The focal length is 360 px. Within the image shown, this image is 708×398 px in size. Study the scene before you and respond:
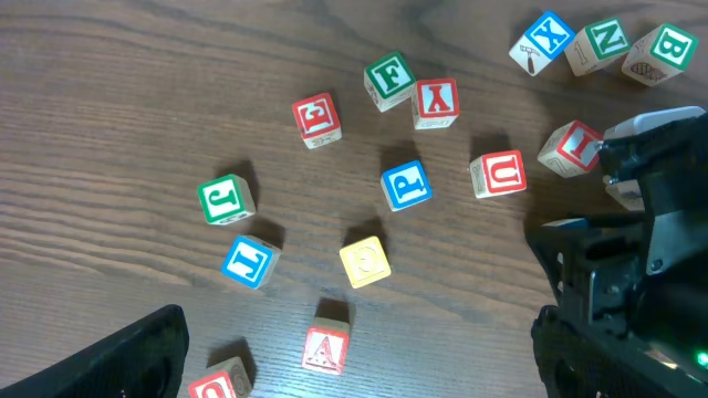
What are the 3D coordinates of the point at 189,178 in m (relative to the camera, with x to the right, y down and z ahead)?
(-0.139, -0.018, 0.298)

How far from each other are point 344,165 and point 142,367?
0.231 meters

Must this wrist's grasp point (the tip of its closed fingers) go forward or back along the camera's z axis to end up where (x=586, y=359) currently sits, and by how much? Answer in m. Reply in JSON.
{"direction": "back", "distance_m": 0.025}

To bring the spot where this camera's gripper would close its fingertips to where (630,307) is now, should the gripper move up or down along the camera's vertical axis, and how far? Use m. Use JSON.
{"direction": "down", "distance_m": 0.025}

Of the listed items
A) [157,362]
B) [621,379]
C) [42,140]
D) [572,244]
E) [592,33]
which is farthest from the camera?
[42,140]

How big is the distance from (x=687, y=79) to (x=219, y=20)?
40.5 cm

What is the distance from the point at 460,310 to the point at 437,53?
0.215m

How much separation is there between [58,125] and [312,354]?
28.7cm

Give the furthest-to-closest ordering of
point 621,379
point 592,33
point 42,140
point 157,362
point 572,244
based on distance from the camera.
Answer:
point 42,140 → point 592,33 → point 572,244 → point 157,362 → point 621,379

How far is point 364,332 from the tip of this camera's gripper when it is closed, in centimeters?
20.4

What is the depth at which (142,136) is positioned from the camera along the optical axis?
11.89 inches

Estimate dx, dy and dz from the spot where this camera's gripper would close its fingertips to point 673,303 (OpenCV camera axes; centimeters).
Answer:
(15.4, 1.7, 7.7)

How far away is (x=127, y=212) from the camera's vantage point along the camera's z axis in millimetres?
296

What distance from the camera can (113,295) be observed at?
0.290 meters

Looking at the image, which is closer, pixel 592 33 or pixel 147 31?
pixel 592 33

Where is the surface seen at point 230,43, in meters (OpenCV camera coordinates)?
(-0.109, -0.135, 0.309)

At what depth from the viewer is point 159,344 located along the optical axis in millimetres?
85

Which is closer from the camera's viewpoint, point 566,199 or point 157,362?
point 157,362

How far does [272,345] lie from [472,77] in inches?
10.87

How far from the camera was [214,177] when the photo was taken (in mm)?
298

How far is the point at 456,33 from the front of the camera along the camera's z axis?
308 millimetres

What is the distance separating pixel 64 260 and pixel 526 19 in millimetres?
439

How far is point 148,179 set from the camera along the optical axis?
0.298 meters

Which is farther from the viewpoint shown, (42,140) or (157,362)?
(42,140)

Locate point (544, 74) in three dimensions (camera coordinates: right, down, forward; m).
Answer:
(0.161, -0.107, 0.305)

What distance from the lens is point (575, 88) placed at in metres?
0.303

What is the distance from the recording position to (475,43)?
0.307 metres
